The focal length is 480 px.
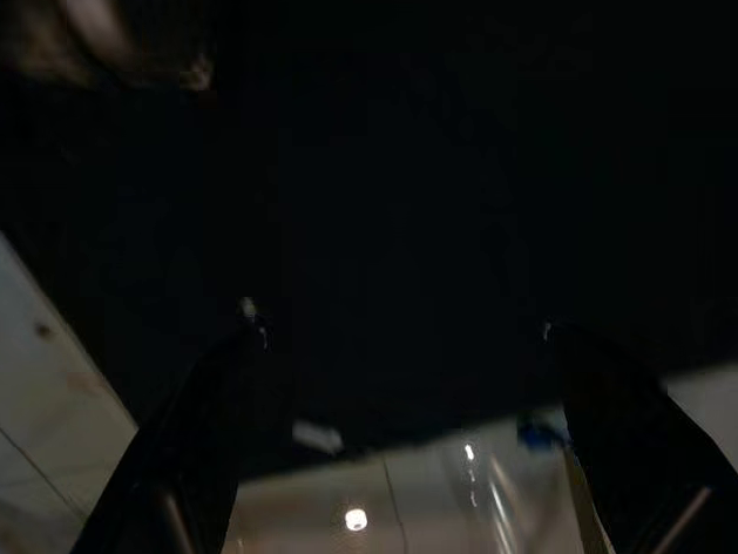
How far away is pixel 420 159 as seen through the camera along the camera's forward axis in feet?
1.308

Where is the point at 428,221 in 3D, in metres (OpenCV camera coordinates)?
(0.054, -0.051, 0.433)

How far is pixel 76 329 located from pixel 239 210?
0.873 feet

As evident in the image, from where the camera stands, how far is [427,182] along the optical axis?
0.412 meters

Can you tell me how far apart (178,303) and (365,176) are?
0.788ft

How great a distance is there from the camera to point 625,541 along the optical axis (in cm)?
7.6

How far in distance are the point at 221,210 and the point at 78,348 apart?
284 mm

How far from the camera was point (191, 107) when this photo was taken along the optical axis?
1.221ft

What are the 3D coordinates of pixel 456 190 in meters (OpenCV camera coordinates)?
(0.077, -0.076, 0.416)

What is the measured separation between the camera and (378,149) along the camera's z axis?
1.292ft

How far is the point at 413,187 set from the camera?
0.414m

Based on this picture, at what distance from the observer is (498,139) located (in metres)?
0.389

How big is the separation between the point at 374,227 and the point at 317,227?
53mm

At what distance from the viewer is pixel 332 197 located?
1.376 feet

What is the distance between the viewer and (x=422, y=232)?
44.1 cm

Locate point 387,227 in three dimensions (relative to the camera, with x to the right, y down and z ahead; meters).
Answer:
(0.017, -0.046, 0.438)
